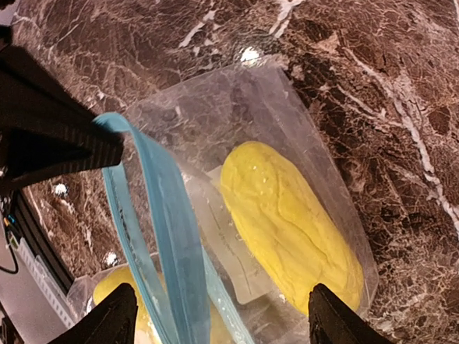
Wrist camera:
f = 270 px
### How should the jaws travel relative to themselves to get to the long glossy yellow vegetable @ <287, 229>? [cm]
right by 3.2 cm / up by 0.3 cm / forward by 3.9 cm

